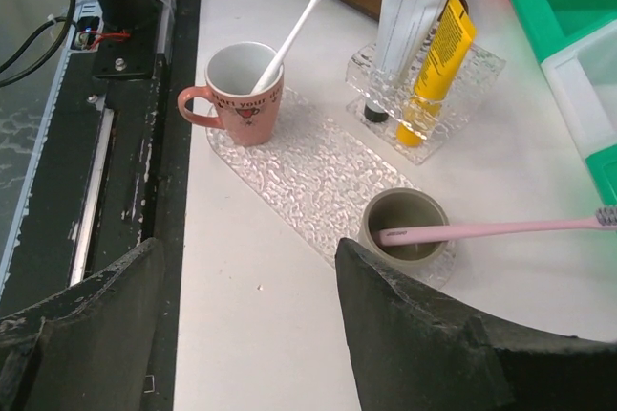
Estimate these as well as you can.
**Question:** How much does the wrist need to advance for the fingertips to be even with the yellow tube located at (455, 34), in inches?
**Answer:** 8.0 in

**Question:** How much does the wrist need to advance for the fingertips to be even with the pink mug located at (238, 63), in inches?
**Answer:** 10.1 in

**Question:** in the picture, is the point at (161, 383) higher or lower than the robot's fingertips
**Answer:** lower

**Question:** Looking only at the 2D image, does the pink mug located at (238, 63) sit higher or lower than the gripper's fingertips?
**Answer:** higher

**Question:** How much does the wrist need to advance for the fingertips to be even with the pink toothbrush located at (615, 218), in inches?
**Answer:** 2.2 in

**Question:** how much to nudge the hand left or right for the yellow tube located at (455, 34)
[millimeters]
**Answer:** right: 151 mm

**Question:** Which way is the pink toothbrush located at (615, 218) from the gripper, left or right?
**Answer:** right

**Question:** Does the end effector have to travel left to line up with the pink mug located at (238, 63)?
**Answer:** yes

